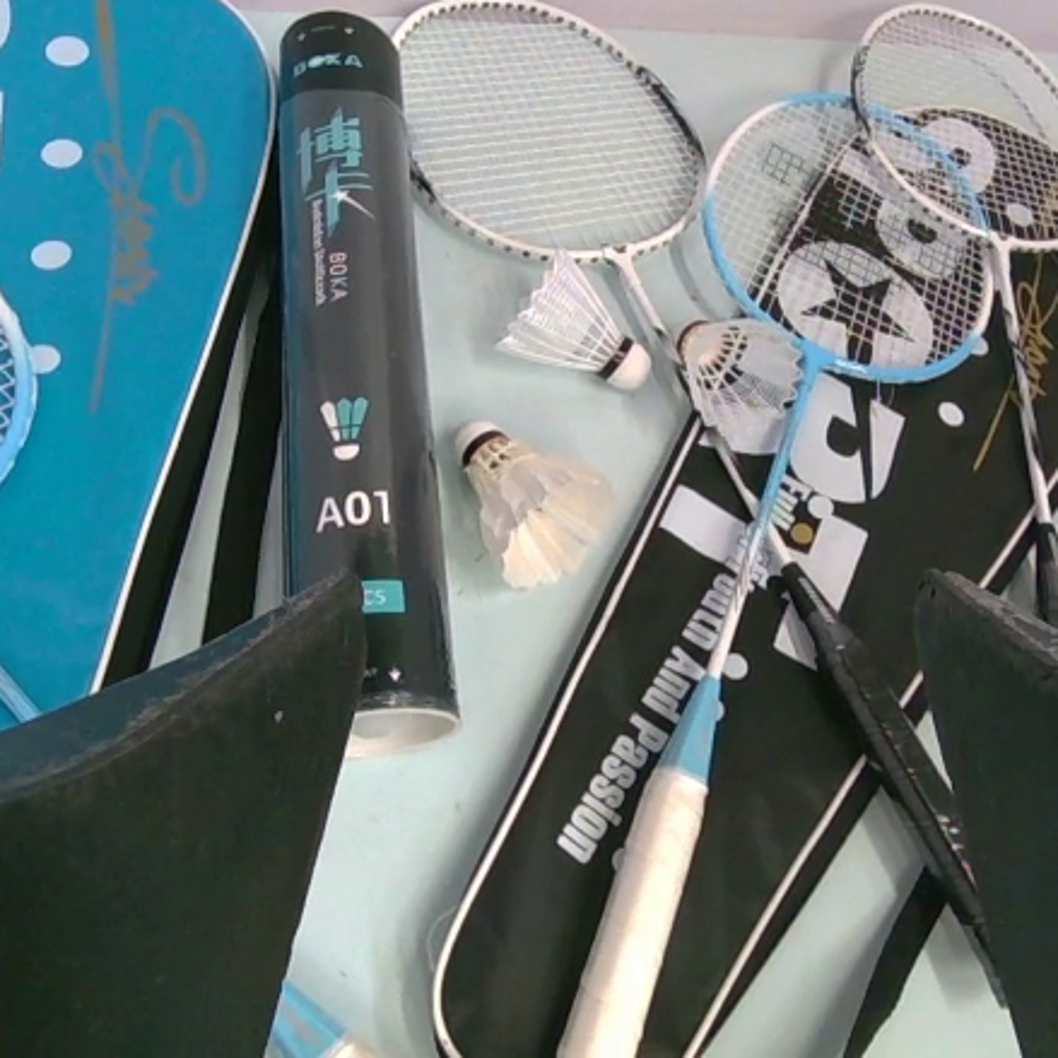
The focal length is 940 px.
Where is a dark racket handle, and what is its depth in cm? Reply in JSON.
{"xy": [892, 743], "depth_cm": 42.2}
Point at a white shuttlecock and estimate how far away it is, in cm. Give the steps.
Location: (543, 504)
Edges: (496, 560), (542, 456)
Size in the image = √((542 − 496)² + (560 − 456)²) = 114 px
Actual size ≈ 5.1 cm
Distance = focal length × actual size ÷ size in the image = 940 × 5.1 ÷ 114 = 42.1 cm
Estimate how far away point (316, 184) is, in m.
0.451
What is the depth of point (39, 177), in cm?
47.0
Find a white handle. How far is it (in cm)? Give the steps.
Location: (625, 962)
Edges: (606, 909), (670, 930)
Size in the image = √((670 − 606)² + (930 − 909)²) = 67 px
Actual size ≈ 2.6 cm
Distance = focal length × actual size ÷ size in the image = 940 × 2.6 ÷ 67 = 36.5 cm
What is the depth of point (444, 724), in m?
0.367
